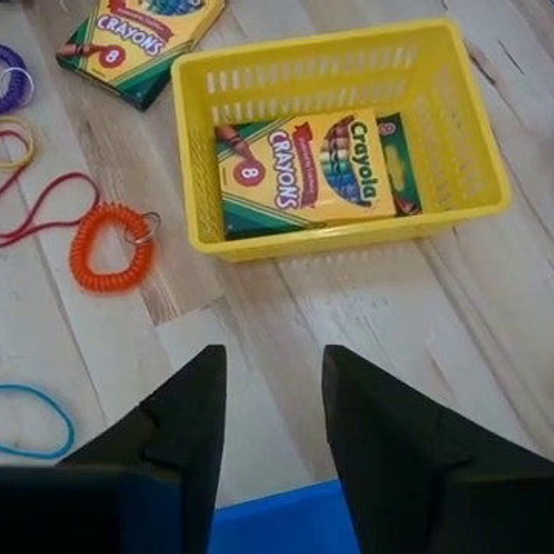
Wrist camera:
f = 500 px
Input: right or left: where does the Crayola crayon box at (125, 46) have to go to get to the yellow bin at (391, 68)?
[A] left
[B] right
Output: B
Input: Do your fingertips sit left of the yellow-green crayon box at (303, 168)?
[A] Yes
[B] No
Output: A
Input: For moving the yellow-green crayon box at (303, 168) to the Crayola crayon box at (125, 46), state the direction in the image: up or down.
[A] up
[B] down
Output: A
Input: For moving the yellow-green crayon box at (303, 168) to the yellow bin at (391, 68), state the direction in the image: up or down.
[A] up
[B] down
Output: A
